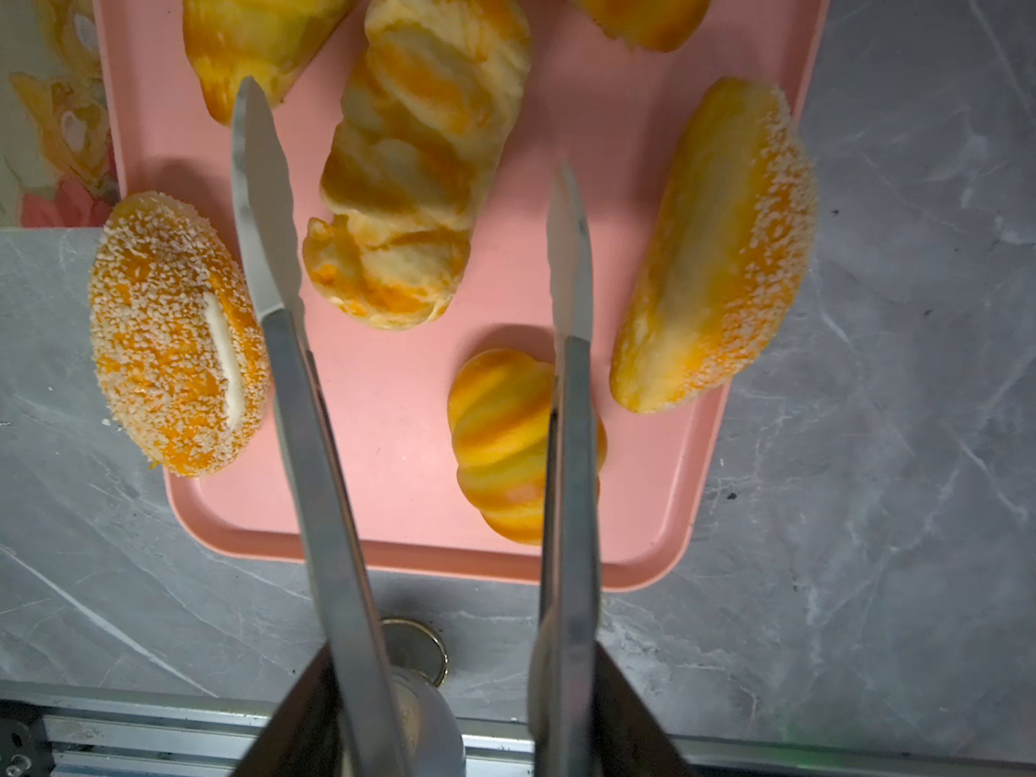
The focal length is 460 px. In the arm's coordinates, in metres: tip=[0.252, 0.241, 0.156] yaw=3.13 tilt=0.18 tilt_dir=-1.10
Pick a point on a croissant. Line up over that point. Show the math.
Croissant: at (435, 90)
Spot straight below the gripper: (473, 445)
Offset right in the picture ≈ -0.013 m
Offset up in the picture ≈ 0.120 m
Picture right, in the arm's axes = (cos(yaw), sin(yaw)) = (cos(3.13), sin(3.13)) = (-1.000, 0.012)
Picture up, in the arm's axes = (-sin(yaw), cos(yaw)) = (-0.012, -1.000)
Move = offset right · picture right + offset up · picture up = -0.013 · (-1.000, 0.012) + 0.120 · (-0.012, -1.000) = (0.012, -0.120) m
Target = tip + move = (0.252, 0.241) + (0.012, -0.120) = (0.264, 0.121) m
Length of the move = √(0.012² + (-0.120)²) = 0.121 m
Lined up before moving (within 0.02 m)? 0.121 ≥ 0.02, so no
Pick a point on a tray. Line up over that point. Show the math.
Tray: at (609, 98)
Spot straight below the gripper: (473, 445)
Offset right in the picture ≈ 0.051 m
Offset up in the picture ≈ 0.128 m
Picture right, in the arm's axes = (cos(yaw), sin(yaw)) = (cos(3.13), sin(3.13)) = (-1.000, 0.012)
Picture up, in the arm's axes = (-sin(yaw), cos(yaw)) = (-0.012, -1.000)
Move = offset right · picture right + offset up · picture up = 0.051 · (-1.000, 0.012) + 0.128 · (-0.012, -1.000) = (-0.053, -0.127) m
Target = tip + move = (0.252, 0.241) + (-0.053, -0.127) = (0.199, 0.114) m
Length of the move = √((-0.053)² + (-0.127)²) = 0.138 m
Lined up before moving (within 0.02 m)? 0.138 ≥ 0.02, so no
